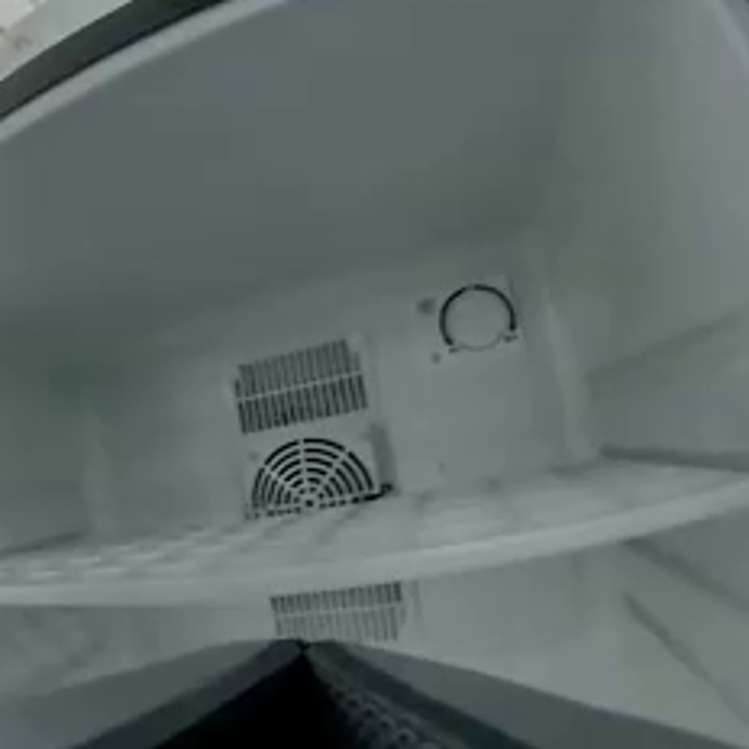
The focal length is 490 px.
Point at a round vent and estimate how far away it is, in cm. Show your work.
Pixel: (314, 469)
Edges: (252, 482), (367, 465)
Span in the image = sqrt((367 - 252)**2 + (482 - 465)**2) = 116 px
Real span ~ 7.6 cm
Distance = focal length * real span / span in the image = 490 * 7.6 / 116 = 32.1 cm
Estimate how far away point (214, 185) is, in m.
0.19
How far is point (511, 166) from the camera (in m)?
0.20
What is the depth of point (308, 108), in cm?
15.4
